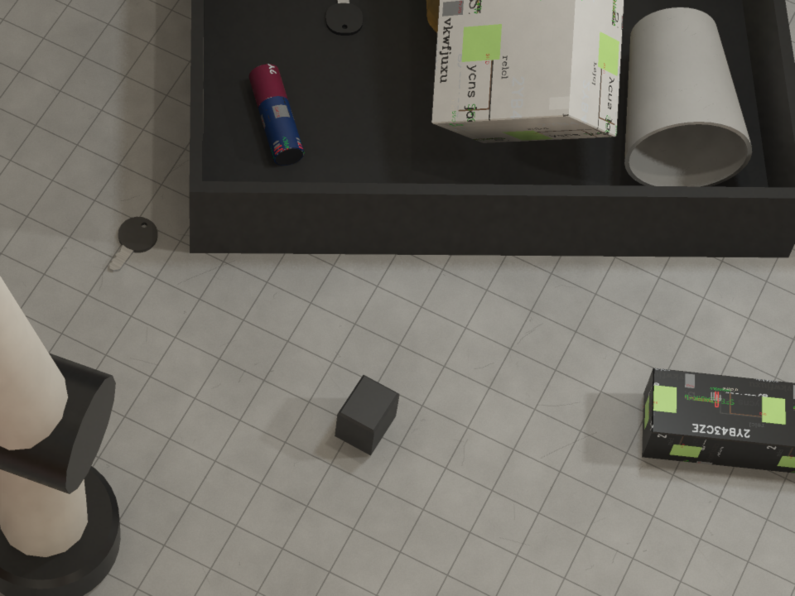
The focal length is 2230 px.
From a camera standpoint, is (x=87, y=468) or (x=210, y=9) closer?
(x=87, y=468)

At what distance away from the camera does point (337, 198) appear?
1.409 m

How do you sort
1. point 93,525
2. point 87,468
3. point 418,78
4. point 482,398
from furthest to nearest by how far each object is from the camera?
point 418,78 → point 482,398 → point 93,525 → point 87,468

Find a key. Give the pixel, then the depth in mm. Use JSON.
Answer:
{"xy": [344, 18], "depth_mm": 1557}

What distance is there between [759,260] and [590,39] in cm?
20.1

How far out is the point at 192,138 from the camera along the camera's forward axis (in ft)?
4.645

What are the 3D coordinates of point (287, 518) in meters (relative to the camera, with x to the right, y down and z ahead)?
(-0.068, 0.136, 1.373)

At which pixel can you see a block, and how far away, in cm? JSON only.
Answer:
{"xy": [367, 415], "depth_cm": 137.4}

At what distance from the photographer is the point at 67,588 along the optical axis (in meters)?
1.313

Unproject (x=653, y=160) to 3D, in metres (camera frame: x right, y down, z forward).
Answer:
(0.174, -0.093, 1.511)

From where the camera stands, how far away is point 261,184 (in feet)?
4.603

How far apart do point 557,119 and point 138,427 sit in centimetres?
32.6

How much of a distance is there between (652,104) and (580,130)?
6.1 cm

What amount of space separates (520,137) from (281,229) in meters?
0.169

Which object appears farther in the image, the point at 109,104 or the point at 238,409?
the point at 109,104

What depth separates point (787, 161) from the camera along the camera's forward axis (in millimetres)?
1469

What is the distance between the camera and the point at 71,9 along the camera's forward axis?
155.0cm

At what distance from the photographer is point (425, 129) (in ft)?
4.987

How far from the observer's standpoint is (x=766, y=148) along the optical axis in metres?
1.524
